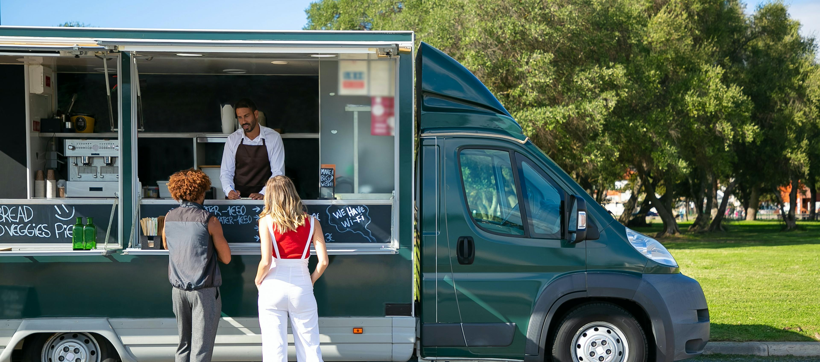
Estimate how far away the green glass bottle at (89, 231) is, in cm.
486.7
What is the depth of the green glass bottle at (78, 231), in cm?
484.0
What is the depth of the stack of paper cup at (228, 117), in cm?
698.0
